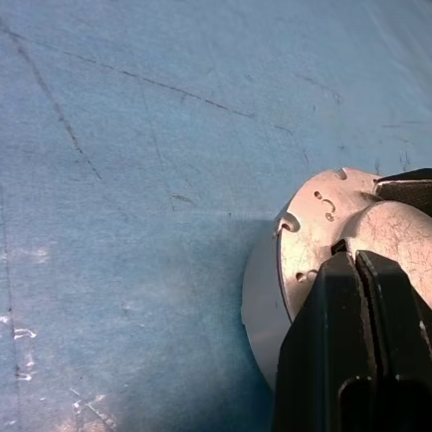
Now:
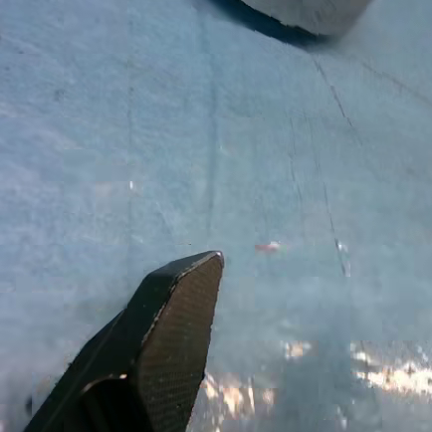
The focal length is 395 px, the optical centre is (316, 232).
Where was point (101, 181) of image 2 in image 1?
out of view
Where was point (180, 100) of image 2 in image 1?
out of view
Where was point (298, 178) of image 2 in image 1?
out of view
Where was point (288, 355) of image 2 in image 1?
out of view
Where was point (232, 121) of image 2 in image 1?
out of view
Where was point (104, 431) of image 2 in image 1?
on the gripper
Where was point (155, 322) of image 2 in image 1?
on the gripper
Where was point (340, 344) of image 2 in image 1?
out of view
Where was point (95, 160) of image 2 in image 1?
out of view
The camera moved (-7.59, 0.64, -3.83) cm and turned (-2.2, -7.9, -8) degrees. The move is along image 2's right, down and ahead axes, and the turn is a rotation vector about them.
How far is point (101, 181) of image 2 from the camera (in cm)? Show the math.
Match in image 1: out of view, so can't triangulate
Depth ≈ 12.0 cm
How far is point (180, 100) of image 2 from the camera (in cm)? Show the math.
Match in image 1: out of view, so can't triangulate
Depth ≈ 14.6 cm
